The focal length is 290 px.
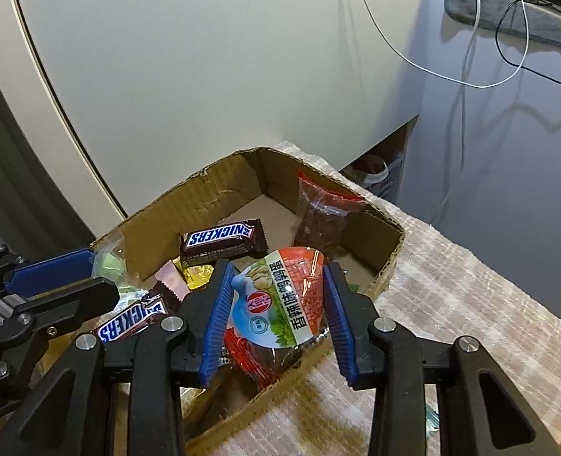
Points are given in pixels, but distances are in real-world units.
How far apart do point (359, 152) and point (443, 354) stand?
0.487 meters

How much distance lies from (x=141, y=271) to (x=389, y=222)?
0.696ft

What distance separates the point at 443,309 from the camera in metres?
0.196

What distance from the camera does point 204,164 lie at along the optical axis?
1.047ft

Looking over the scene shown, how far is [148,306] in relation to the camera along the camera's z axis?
0.173 metres

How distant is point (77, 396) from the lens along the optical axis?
0.155ft

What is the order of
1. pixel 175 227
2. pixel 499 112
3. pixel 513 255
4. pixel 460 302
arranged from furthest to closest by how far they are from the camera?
1. pixel 513 255
2. pixel 499 112
3. pixel 175 227
4. pixel 460 302

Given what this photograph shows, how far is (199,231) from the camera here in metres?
0.246

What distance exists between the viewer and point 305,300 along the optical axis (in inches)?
4.31

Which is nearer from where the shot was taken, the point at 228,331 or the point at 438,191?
the point at 228,331

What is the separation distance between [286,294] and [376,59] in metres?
0.442

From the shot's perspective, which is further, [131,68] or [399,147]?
[399,147]

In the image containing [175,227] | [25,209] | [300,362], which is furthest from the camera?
[25,209]

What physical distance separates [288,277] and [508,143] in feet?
1.954

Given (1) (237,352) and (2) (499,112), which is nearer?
(1) (237,352)

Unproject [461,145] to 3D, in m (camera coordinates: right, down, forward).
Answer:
(0.413, -0.175, 0.545)

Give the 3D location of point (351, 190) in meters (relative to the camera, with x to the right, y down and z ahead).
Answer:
(0.051, -0.026, 0.203)

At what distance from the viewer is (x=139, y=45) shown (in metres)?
0.195

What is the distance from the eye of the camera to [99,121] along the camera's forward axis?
213 mm

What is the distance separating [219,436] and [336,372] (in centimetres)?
9.0

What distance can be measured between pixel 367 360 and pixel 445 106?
639 millimetres

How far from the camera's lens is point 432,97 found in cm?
53.6

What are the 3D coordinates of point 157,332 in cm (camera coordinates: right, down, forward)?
(-3.5, 3.1, 7.4)
